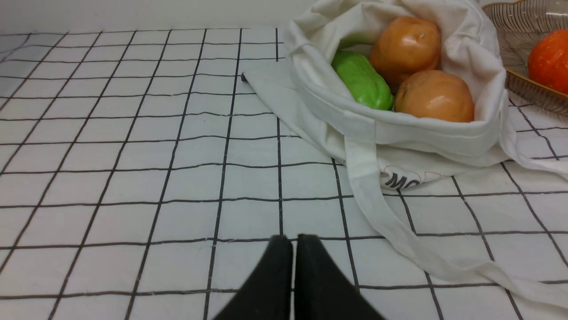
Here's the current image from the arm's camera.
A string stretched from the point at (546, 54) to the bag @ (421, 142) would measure 21.5 cm.
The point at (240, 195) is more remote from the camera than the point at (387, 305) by 7.0 cm.
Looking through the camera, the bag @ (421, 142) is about 29.0 cm away.
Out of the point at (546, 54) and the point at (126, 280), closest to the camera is the point at (126, 280).
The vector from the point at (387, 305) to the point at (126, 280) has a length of 16.8 cm.
